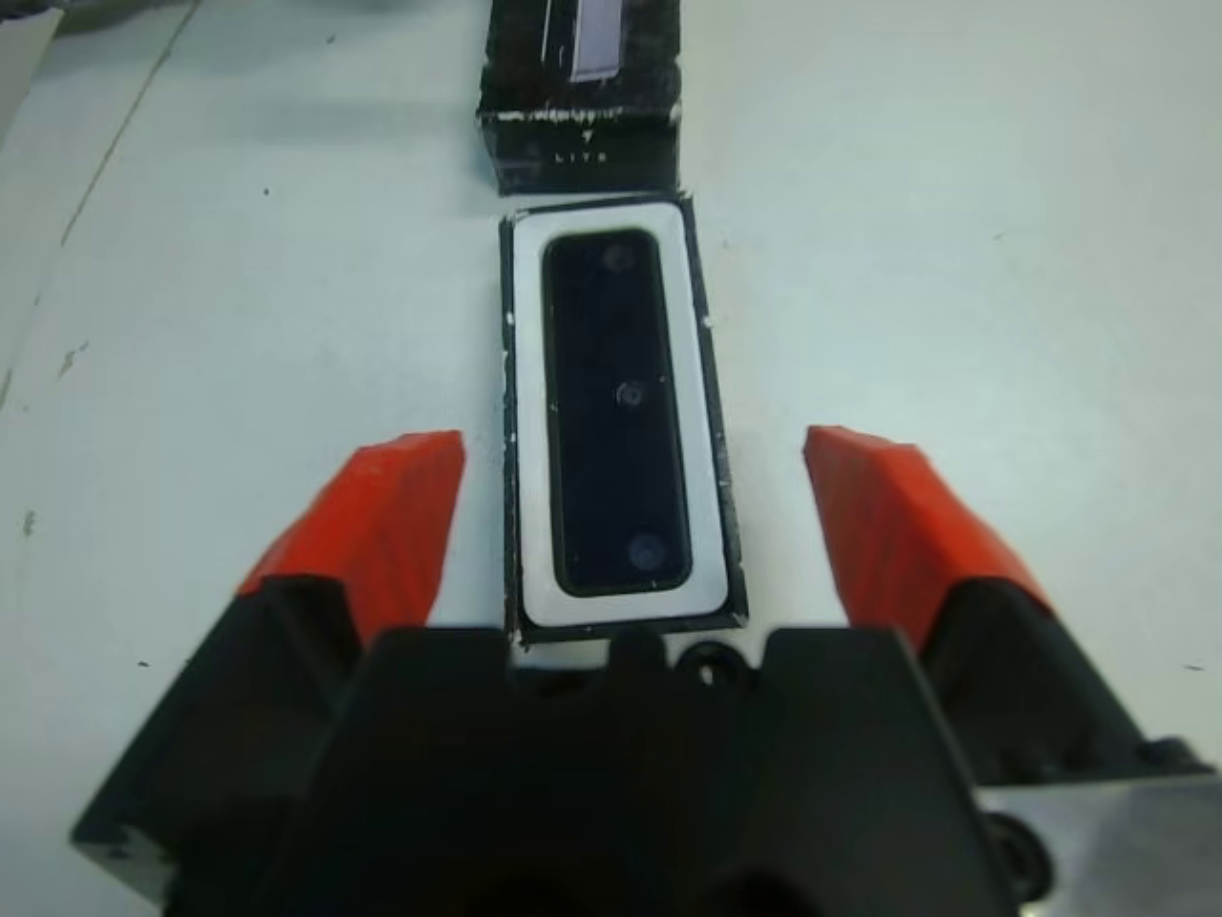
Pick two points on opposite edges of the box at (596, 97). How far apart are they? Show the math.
Real size ≈ 5.2 cm
Edges: (482, 97), (678, 97)
Apparent size = 678 − 482 = 196 px
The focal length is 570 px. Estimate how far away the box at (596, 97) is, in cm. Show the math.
Depth = focal length × real size ÷ apparent size = 570 × 5.2 ÷ 196 = 15.1 cm
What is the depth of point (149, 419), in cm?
15.5
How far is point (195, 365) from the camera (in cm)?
15.9
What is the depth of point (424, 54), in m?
0.191
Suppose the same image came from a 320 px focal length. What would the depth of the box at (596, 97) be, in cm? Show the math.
Depth = focal length × real size ÷ apparent size = 320 × 5.2 ÷ 196 = 8.5 cm
